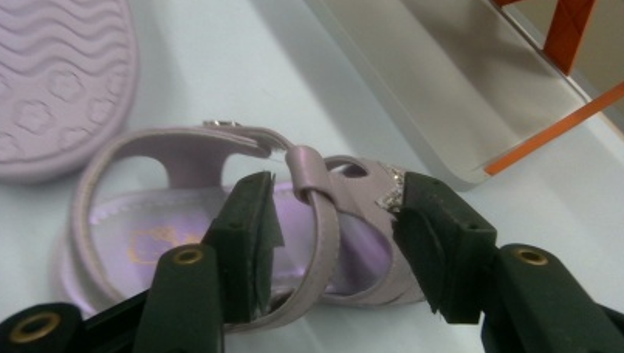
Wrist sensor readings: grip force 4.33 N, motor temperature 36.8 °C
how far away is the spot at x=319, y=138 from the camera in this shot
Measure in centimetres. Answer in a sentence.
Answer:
The spot at x=319, y=138 appears at a camera distance of 20.5 centimeters.
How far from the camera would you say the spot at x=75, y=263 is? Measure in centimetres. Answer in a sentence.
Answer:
The z-distance from the camera to the spot at x=75, y=263 is 11.1 centimeters.
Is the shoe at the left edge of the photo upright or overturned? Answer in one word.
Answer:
Overturned
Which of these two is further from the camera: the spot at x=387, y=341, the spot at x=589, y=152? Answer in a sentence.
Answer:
From the camera's viewpoint, the farther of the spot at x=387, y=341 and the spot at x=589, y=152 is the spot at x=589, y=152.
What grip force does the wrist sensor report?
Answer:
The reported grip force is 4.33 N.
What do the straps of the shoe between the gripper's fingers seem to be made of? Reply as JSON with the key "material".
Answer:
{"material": "leather or faux leather"}
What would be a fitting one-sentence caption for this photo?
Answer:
A robot gripper reaches around a pale purple strappy sandal on a white surface.
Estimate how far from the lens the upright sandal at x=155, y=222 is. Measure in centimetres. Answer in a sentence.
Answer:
The distance from the camera to the upright sandal at x=155, y=222 is 13.0 centimeters.
